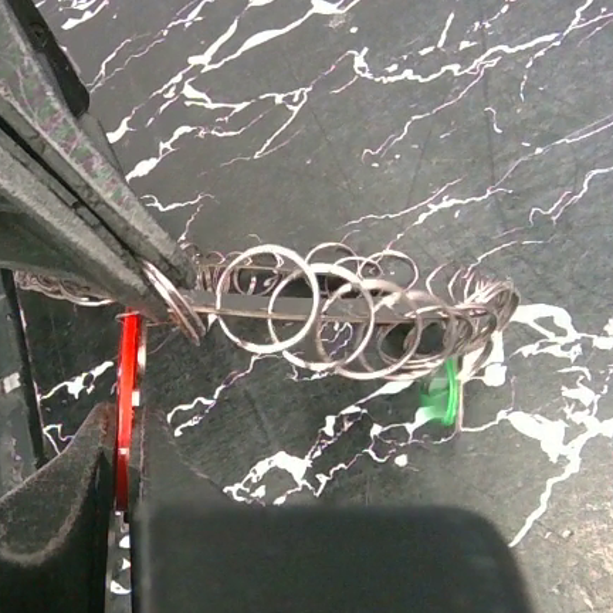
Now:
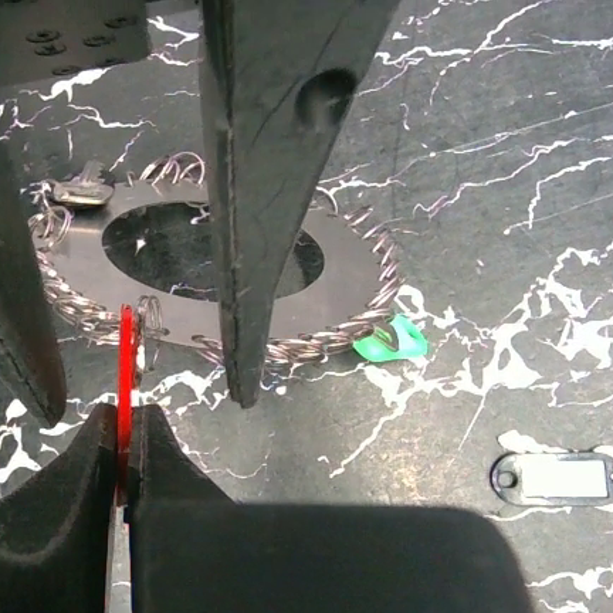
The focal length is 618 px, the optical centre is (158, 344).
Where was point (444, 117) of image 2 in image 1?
[544, 108]
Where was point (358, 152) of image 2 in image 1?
[444, 170]
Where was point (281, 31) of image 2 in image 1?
moved
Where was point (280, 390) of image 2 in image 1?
[400, 461]
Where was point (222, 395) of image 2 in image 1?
[326, 476]
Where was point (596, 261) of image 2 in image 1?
out of view
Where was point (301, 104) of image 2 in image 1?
moved
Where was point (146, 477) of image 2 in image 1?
on the gripper
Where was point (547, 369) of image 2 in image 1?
out of view
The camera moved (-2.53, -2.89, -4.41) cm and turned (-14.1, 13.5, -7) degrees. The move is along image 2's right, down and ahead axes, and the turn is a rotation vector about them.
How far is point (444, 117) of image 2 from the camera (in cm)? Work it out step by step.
Same point in image 1: (544, 108)
Lens distortion: small
Without the rotation = (544, 108) rotated by (14.1, -13.5, 7) degrees = (430, -2)
Parallax in y = -2 − 117 = -119 px
Pixels from centre = -2 − 344 = -346 px
Depth = (focal length × move down − pixels from centre × move ahead) / parallax = (618 × (-2.89) − (-346) × (-4.41)) / (-119) = (-1786.02 − 1525.86) / (-119) = -3311.88 / (-119) = 27.8 cm
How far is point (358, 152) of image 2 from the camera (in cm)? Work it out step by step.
Same point in image 1: (444, 170)
Lens distortion: small
Without the rotation = (444, 170) rotated by (14.1, -13.5, 7) degrees = (328, 43)
Parallax in y = 43 − 152 = -109 px
Pixels from centre = 43 − 344 = -301 px
Depth = (focal length × move down − pixels from centre × move ahead) / parallax = (618 × (-2.89) − (-301) × (-4.41)) / (-109) = (-1786.02 − 1327.41) / (-109) = -3113.43 / (-109) = 28.6 cm
